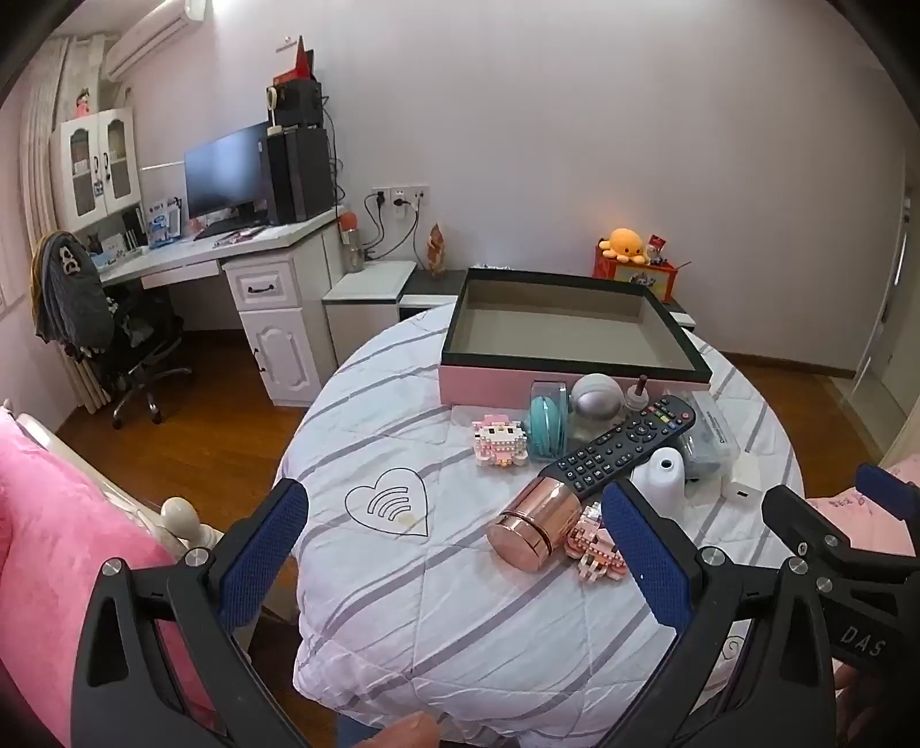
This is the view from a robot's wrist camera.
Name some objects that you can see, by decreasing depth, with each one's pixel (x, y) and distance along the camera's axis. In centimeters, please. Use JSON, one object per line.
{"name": "black computer monitor", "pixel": [225, 172], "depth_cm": 117.1}
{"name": "pink open box", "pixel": [509, 331], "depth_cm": 46.3}
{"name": "clear plastic package", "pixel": [546, 423], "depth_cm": 28.4}
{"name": "teal round object", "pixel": [545, 426], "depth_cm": 28.3}
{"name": "pink building block toy", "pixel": [499, 441], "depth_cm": 28.1}
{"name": "black remote control", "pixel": [587, 469], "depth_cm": 25.7}
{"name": "clear plastic package", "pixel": [709, 448], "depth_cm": 23.9}
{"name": "pink building block toy", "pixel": [587, 541], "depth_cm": 20.9}
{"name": "rose gold metallic cup", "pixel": [539, 519], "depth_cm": 20.6}

